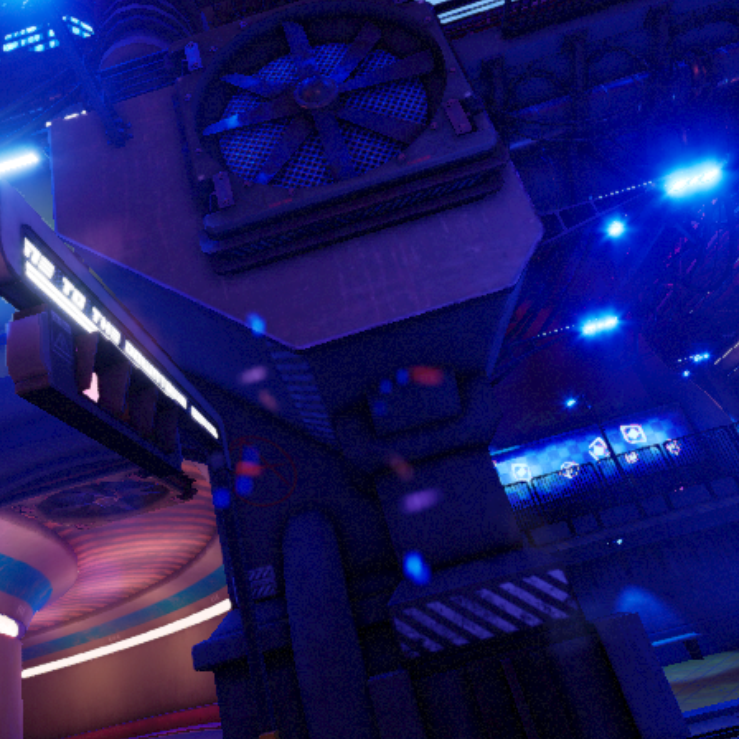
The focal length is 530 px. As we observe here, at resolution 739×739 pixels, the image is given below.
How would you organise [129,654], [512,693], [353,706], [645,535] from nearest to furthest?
[512,693] → [353,706] → [645,535] → [129,654]

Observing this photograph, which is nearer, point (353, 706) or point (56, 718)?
point (353, 706)

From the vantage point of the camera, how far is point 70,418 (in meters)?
4.28

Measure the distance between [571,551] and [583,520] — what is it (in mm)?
1264

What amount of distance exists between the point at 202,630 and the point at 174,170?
42.0m

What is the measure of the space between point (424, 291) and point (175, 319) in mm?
4712

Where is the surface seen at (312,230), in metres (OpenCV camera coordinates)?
(-0.86, -1.95, 7.82)

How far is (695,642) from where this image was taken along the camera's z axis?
16798 millimetres

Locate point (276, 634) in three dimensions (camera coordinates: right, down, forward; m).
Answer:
(-1.83, 5.18, 9.65)

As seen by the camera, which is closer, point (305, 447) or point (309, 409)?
point (309, 409)

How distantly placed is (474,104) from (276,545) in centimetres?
886

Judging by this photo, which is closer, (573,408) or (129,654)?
(573,408)

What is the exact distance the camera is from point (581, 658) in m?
7.43

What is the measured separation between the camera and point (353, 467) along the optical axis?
9.76m

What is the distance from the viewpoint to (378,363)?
8631 mm

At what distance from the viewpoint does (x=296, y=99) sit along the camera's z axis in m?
8.32

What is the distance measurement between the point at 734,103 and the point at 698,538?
44.5 feet

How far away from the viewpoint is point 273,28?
929 cm

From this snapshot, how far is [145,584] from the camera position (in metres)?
41.4

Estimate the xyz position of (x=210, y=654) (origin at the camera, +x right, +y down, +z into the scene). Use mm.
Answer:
(-3131, 5588, 9543)

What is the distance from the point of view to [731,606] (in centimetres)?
1767

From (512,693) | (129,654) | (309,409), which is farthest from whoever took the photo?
(129,654)

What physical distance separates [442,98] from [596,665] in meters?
8.28
